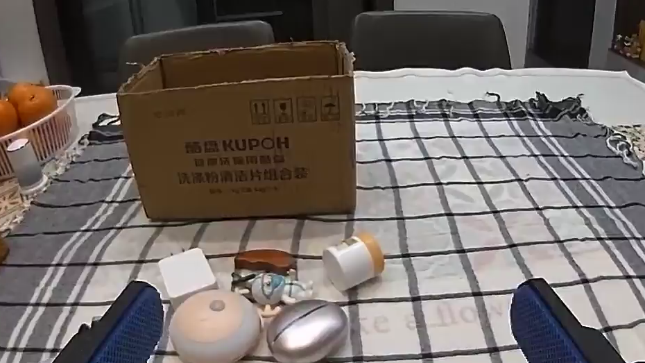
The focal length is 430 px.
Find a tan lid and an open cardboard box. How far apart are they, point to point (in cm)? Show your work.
Tan lid: at (373, 252), depth: about 34.8 cm
Open cardboard box: at (245, 141), depth: about 39.9 cm
Gap across the image: about 15.0 cm
Depth gap = 39.9 - 34.8 = 5.1 cm
Straight-line distance = sqrt(gap across the image^2 + depth gap^2) = sqrt(15.0^2 + 5.1^2) = 15.8 cm
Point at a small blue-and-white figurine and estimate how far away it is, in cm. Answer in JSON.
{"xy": [276, 289], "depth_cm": 33.4}
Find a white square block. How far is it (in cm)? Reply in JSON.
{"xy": [187, 273], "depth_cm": 34.8}
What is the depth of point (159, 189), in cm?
42.2
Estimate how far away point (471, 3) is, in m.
1.594
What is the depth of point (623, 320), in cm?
29.1
